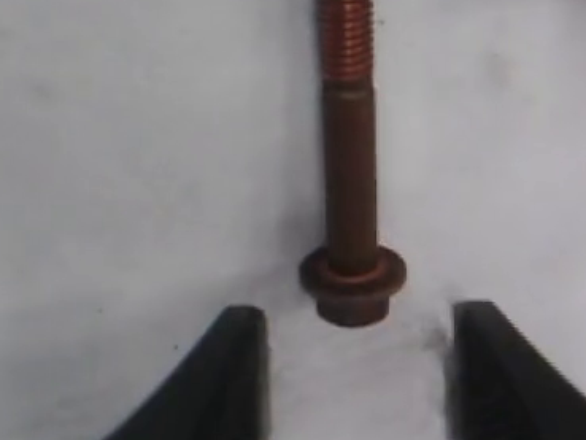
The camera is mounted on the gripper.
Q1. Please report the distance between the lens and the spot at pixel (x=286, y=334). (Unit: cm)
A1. 16.5

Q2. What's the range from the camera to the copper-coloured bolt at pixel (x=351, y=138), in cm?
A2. 13.5

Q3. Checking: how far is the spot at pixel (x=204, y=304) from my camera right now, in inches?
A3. 6.1

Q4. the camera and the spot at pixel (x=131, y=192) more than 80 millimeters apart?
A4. yes

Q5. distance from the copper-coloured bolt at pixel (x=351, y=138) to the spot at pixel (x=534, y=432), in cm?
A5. 6.7

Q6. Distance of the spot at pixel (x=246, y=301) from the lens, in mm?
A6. 157

